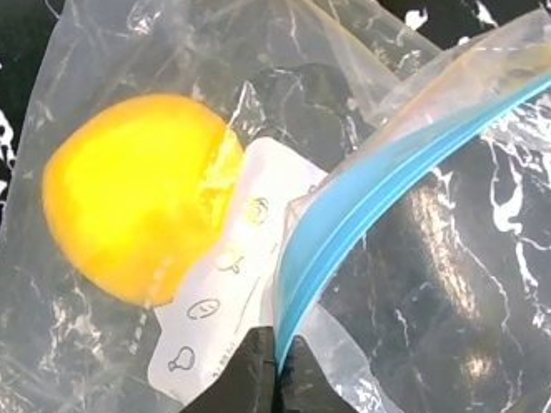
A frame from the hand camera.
**Am I right that the spot at pixel (80,370) is closer to the camera than the spot at pixel (510,298), or not?
[1] No
[2] Yes**
2

**How far away does the spot at pixel (104,74) sit from the point where this was shot?
[1] 0.137 m
[2] 0.288 m**
2

**What's the spatial distance between the spot at pixel (39,117) and the spot at pixel (80,370)?
[1] 0.474 m
[2] 0.111 m
[3] 0.979 m
[4] 0.230 m**
2

**distance camera the spot at pixel (505,169)
[1] 0.153 m
[2] 0.324 m**
2

**What's the distance to the spot at pixel (298,135) from the camera position?
[1] 0.603 m
[2] 0.274 m**
2

